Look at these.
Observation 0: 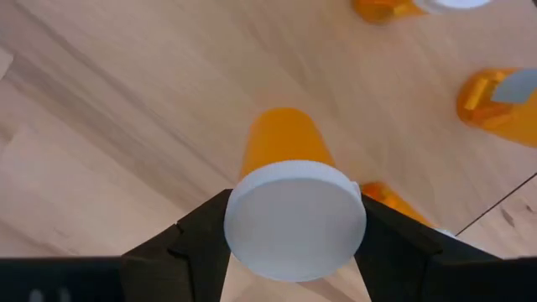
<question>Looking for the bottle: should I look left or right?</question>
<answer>Right</answer>
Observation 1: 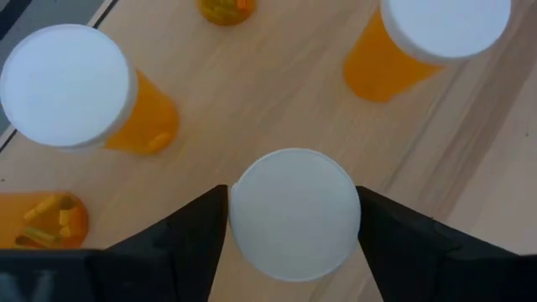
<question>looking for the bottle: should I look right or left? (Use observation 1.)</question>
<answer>Right</answer>
